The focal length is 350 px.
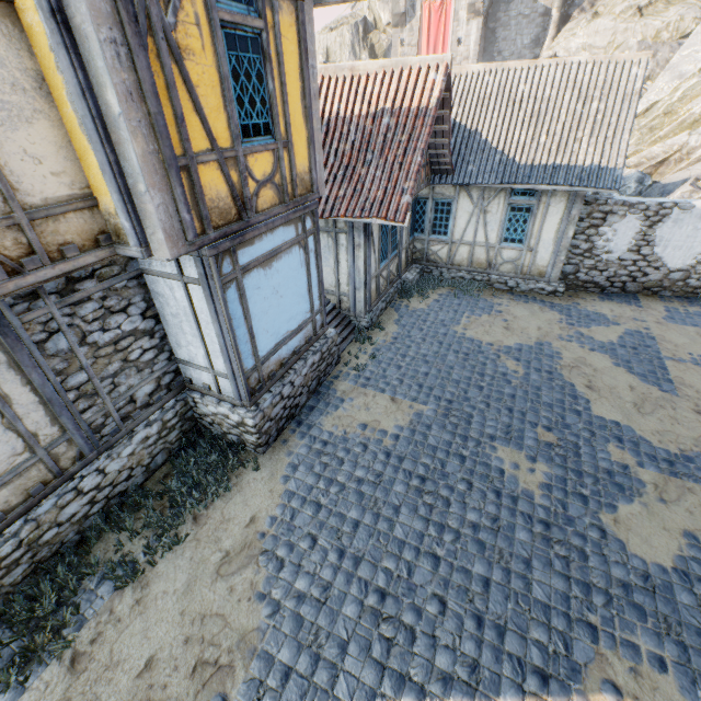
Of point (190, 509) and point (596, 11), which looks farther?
point (596, 11)

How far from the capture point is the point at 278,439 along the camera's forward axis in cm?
713

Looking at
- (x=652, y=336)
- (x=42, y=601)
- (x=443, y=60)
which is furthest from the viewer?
(x=652, y=336)

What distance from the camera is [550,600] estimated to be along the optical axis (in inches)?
185

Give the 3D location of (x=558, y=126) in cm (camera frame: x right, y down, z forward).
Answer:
(610, -658, 1030)

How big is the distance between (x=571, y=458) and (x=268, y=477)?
222 inches

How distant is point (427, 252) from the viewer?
1316 cm

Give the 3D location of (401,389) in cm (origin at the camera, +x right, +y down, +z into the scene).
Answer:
(120, 92, 827)

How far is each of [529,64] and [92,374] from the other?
1415 cm

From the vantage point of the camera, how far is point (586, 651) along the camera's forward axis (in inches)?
168

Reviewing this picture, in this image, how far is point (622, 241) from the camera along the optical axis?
36.1ft

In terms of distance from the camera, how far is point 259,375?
21.5 ft

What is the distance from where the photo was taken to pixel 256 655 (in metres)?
4.33

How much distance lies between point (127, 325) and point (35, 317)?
4.10ft

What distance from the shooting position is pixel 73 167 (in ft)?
13.2

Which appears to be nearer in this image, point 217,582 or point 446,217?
point 217,582

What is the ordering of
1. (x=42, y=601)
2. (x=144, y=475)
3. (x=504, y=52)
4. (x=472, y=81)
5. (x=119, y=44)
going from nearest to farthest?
(x=119, y=44) → (x=42, y=601) → (x=144, y=475) → (x=472, y=81) → (x=504, y=52)

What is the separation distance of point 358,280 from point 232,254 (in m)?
4.94

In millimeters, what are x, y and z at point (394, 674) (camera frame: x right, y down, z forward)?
(526, 3834, 4152)

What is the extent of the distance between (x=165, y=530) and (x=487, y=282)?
38.8 ft

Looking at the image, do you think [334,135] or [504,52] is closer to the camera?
[334,135]

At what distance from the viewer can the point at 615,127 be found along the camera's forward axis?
31.9 ft

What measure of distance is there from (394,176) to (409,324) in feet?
13.8
